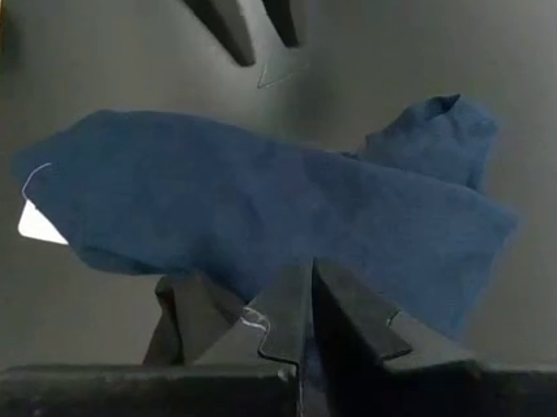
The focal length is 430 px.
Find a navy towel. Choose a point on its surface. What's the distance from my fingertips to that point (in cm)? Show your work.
Where the fingertips would meet: pixel (316, 276), depth ≈ 10.9 cm
Navy towel: pixel (251, 197), depth ≈ 22.0 cm
Ahead = object depth − fingertip depth = 22.0 − 10.9 = 11.1 cm
Right of the fingertips ≈ -2.3 cm
Down from the fingertips ≈ -2.2 cm
Distance = √(ahead² + right² + down²) = √(11.1² + (-2.3)² + (-2.2)²) = 11.5 cm
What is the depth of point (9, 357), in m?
0.242
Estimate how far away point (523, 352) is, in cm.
22.9
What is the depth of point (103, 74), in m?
0.288
